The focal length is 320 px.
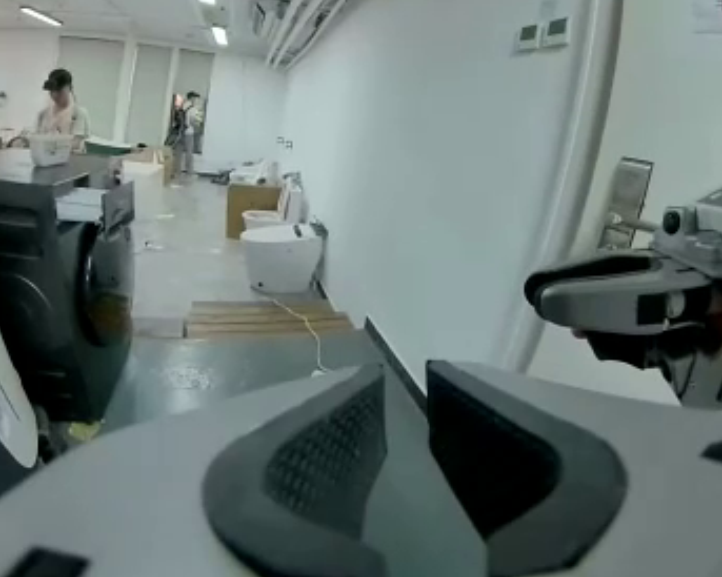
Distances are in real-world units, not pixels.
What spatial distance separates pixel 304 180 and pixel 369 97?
1.671 metres

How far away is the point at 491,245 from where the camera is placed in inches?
38.48

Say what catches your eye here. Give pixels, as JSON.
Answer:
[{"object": "dark front-loading washing machine", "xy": [68, 274]}]

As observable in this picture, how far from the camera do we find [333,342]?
1.860 meters

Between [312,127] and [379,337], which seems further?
[312,127]

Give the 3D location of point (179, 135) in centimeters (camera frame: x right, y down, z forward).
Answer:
(-299.4, -227.6, 440.0)

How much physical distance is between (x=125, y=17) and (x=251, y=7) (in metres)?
2.310

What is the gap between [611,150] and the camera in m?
0.530

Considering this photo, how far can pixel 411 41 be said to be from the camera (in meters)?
1.276

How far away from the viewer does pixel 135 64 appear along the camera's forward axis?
3.705 meters

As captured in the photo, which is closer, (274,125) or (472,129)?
(472,129)

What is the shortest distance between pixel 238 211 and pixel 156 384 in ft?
8.360

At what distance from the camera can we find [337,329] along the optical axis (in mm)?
2032

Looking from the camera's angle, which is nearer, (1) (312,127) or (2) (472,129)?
(2) (472,129)

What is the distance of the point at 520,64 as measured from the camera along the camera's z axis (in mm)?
733

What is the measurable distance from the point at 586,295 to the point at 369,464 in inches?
5.60

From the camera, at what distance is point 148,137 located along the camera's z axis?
4292 mm

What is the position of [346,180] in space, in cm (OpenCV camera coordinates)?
(-11.6, -76.6, 217.8)
